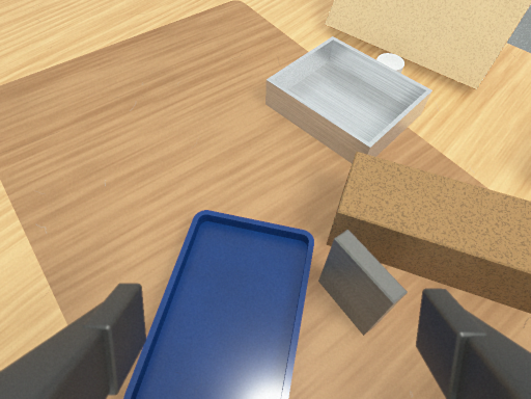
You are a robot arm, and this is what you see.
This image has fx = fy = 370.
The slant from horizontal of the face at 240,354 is 0°.
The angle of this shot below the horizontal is 56°.
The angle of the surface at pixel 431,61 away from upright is 33°.
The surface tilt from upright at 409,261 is 0°.
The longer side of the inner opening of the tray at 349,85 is 0.086 m.
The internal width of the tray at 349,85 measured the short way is 0.072 m.
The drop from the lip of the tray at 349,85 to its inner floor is 0.020 m.
